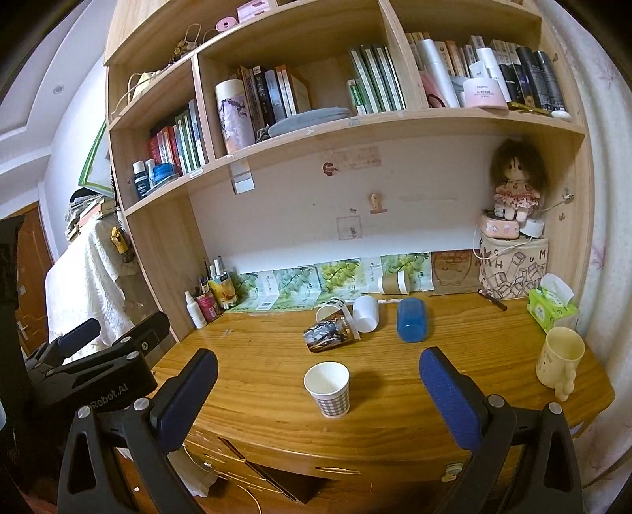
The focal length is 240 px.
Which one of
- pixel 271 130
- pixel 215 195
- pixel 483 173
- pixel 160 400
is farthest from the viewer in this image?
pixel 215 195

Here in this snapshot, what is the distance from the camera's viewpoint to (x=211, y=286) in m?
0.79

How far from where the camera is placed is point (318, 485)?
76.5 cm

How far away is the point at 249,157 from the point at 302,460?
549 mm

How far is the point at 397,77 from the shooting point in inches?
14.27

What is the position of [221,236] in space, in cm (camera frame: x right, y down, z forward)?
(-35.1, -15.5, 81.7)

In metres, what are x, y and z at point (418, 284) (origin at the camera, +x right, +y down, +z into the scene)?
(0.301, 0.015, 0.705)

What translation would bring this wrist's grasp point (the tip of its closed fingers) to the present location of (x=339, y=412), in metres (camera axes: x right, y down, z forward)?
(0.032, 0.184, 0.232)

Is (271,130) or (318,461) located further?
(271,130)

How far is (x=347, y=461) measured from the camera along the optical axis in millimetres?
294

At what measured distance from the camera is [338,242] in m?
0.73

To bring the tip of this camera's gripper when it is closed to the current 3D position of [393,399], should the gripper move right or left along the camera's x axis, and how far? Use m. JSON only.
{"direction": "right", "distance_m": 0.127}

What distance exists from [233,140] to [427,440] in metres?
0.62

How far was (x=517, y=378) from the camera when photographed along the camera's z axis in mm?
311

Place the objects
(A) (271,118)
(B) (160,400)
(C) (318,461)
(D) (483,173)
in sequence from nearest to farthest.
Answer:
(B) (160,400)
(C) (318,461)
(A) (271,118)
(D) (483,173)

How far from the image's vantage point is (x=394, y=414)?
13.65 inches

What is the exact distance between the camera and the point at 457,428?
70 millimetres

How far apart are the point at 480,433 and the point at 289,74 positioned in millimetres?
650

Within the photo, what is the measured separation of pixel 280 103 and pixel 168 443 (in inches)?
23.56

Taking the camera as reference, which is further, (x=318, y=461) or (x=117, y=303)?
(x=117, y=303)

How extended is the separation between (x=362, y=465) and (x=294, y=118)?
0.59 m

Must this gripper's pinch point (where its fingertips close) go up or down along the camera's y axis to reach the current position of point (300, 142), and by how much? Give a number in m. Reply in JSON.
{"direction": "up", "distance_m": 0.279}

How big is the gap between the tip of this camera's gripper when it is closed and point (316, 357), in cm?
41.9

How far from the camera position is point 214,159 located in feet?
1.30

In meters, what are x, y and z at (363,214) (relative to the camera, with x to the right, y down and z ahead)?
(0.126, -0.185, 0.671)

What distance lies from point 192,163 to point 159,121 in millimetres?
250

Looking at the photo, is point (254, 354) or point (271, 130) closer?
point (271, 130)
